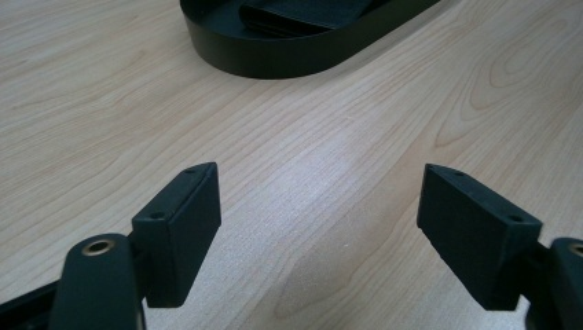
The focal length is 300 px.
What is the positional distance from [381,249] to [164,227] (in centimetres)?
10.5

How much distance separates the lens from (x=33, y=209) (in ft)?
0.518

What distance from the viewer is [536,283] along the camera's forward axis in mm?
62

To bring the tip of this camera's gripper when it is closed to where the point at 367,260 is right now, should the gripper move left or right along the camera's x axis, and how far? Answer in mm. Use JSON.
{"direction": "right", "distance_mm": 25}

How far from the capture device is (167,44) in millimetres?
251

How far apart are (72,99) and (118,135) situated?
0.059 m

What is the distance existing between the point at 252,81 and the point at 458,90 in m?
0.144

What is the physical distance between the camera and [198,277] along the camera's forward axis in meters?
0.134

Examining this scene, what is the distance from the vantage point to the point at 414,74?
0.216 metres

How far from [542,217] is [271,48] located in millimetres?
180

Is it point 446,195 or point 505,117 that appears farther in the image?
point 505,117

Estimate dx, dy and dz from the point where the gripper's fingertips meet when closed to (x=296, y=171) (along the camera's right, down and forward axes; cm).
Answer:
(-0.7, -0.4, 5.4)

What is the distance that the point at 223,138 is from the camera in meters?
0.184

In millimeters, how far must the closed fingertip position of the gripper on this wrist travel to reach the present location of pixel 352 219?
46

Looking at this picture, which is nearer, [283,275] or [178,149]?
[283,275]

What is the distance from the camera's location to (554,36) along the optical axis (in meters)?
0.240

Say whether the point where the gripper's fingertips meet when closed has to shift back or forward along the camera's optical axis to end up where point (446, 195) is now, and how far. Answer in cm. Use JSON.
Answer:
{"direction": "back", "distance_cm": 2.9}

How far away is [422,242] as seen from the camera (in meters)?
0.141

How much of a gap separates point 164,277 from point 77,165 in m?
0.144

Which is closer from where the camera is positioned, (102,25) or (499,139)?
(499,139)

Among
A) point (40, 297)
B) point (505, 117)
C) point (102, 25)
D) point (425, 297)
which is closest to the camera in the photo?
point (40, 297)

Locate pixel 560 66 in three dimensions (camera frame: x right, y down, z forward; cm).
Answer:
(19.6, -7.2, 21.7)

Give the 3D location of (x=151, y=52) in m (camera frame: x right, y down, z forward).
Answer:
(-0.115, -0.092, 0.244)

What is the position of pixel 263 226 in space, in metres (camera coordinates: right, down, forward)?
(-0.014, 0.030, 0.148)

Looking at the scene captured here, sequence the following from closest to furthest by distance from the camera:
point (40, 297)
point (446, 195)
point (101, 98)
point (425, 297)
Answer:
point (40, 297)
point (446, 195)
point (425, 297)
point (101, 98)

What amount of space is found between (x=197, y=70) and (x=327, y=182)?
13.8 cm

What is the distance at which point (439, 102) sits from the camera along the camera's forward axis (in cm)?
19.8
